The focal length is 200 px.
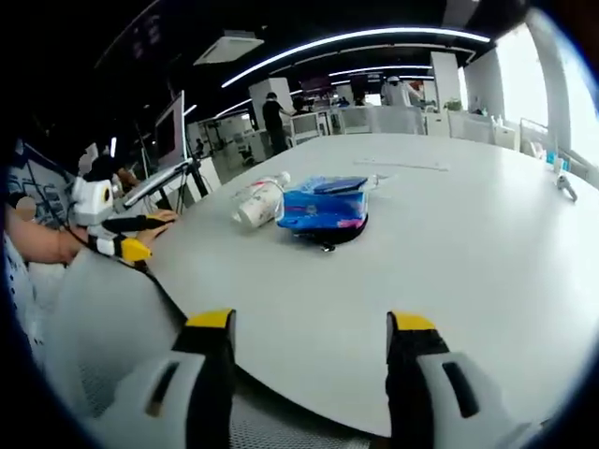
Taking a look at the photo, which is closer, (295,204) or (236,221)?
(295,204)

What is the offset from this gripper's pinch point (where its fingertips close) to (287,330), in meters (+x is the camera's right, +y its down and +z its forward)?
(-0.032, 0.051, 0.053)

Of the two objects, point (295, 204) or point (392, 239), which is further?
point (295, 204)

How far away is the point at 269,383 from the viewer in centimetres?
13.3

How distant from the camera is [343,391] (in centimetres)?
11.8

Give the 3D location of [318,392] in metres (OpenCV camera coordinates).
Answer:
(0.009, 0.138, 0.121)

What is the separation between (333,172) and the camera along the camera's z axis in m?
0.537

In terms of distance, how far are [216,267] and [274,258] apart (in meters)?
0.101

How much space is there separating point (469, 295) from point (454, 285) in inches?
0.92

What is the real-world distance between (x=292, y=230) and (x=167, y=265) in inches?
10.87

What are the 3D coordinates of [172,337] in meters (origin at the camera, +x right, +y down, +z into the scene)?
(-0.188, 0.153, 0.193)

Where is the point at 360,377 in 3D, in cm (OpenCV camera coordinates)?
(4.5, 12.7, 12.6)

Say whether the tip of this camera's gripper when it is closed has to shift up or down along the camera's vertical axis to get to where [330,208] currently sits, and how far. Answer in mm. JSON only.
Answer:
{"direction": "up", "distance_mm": 86}

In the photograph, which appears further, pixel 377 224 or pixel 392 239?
pixel 377 224

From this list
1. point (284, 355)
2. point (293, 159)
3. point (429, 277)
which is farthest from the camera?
point (293, 159)

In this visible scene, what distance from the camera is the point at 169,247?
1.246 feet

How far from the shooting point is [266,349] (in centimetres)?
16.5

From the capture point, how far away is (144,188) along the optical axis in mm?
405

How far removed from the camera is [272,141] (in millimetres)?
3452

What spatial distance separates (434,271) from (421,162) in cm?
43.9

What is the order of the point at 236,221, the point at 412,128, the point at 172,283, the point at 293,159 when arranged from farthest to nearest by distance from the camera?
the point at 412,128
the point at 293,159
the point at 236,221
the point at 172,283

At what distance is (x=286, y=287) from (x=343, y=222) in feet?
0.400

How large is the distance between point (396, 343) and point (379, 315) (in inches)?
4.34

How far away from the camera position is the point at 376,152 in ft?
2.142

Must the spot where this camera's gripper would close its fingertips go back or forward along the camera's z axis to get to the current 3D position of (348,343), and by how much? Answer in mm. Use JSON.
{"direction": "forward", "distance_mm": 29}

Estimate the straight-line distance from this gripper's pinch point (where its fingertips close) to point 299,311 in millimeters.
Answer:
82

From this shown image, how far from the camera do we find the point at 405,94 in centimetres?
194.3
